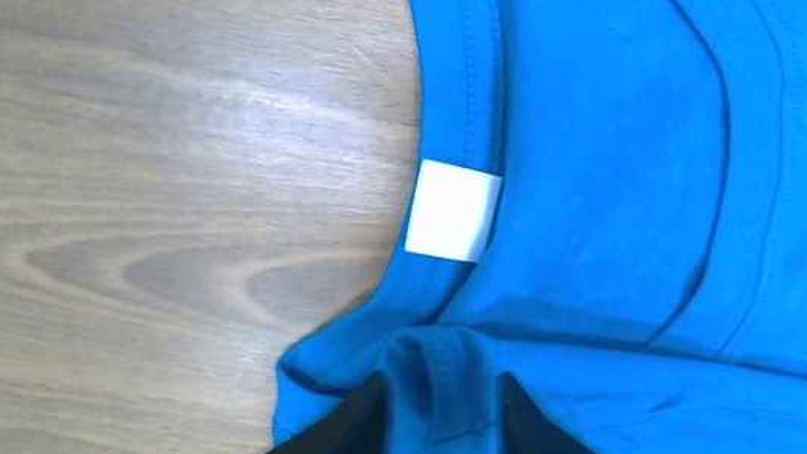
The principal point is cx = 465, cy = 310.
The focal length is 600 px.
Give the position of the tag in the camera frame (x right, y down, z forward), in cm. (-0.3, -2.8, 16.9)
